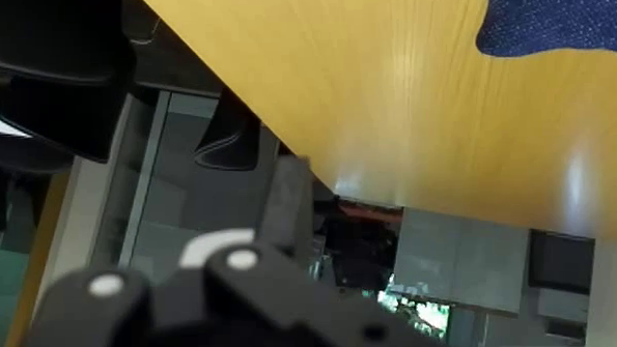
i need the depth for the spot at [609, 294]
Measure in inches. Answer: 90.8 in
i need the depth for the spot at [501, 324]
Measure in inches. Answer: 176.0 in
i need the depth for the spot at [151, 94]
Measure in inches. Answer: 209.4 in
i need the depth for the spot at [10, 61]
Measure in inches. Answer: 35.8 in
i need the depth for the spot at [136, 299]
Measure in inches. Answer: 4.2 in
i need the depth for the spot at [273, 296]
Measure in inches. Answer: 4.3 in
